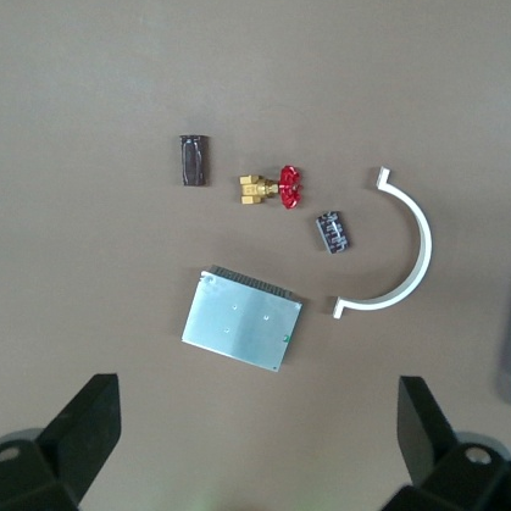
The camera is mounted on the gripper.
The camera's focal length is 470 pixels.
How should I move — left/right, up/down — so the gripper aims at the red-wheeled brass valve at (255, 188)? Roughly 3.0 cm left and 6.8 cm up.
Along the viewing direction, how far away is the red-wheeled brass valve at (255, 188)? The red-wheeled brass valve at (255, 188) sits about 57.6 cm away.
